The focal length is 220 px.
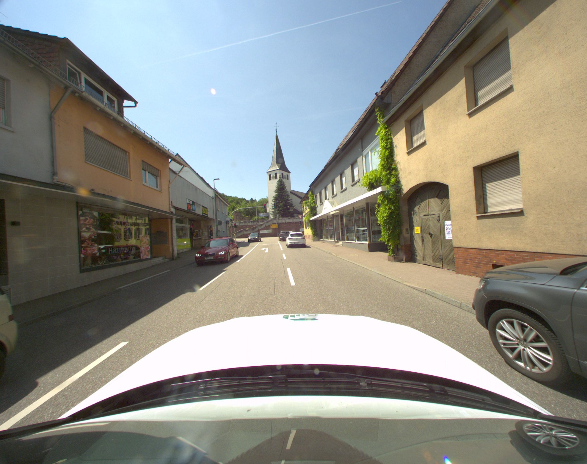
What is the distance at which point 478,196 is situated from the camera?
5.80 m

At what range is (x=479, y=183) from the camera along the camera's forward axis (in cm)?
583

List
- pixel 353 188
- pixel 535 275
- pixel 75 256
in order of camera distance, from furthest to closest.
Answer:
pixel 353 188
pixel 75 256
pixel 535 275

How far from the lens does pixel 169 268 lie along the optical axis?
11.4 metres

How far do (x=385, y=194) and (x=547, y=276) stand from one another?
783 cm

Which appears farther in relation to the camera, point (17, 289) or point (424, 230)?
point (424, 230)

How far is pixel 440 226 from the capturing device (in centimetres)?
748

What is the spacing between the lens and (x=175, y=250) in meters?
15.0

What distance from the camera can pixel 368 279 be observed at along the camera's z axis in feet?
21.9

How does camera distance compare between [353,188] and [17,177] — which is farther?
[353,188]

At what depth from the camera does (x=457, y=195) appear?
6.31 meters

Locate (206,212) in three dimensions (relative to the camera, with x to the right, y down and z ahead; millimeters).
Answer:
(-9664, -1920, 23197)

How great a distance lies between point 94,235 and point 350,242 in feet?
45.9

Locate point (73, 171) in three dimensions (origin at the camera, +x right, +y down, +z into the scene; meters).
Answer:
(-7.74, -2.03, 7.59)

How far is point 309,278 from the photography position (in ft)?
23.4

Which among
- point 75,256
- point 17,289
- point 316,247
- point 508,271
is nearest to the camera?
point 508,271

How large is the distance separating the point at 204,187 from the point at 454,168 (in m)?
26.2

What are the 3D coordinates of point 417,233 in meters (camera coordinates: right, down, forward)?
(4.79, 0.11, 8.76)

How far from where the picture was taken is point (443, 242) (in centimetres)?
737

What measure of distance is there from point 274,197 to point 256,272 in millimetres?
63279

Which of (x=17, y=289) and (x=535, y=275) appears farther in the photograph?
(x=17, y=289)

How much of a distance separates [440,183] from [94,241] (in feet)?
40.9

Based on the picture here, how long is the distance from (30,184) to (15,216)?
150 centimetres
